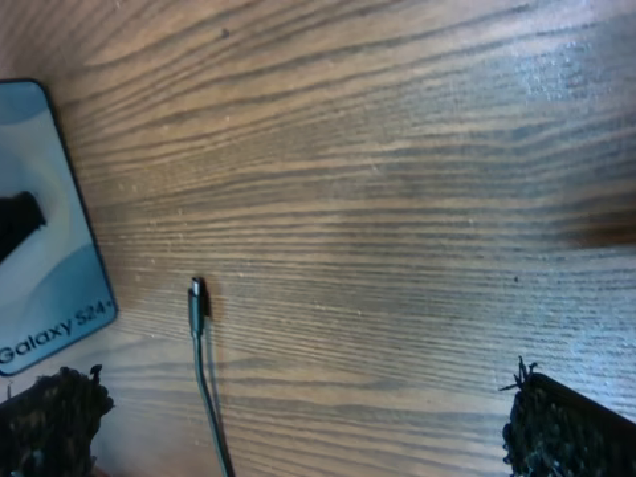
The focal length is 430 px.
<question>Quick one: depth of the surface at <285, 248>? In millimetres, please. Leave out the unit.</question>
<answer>183</answer>
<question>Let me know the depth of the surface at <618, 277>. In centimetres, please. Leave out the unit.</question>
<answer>11.7</answer>
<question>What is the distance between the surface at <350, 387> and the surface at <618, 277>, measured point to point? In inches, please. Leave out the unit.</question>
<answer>4.5</answer>
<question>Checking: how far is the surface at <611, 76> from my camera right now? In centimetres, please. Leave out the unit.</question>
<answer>10.3</answer>
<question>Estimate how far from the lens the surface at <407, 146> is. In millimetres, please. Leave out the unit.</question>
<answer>137</answer>
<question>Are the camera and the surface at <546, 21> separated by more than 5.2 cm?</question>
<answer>Yep</answer>
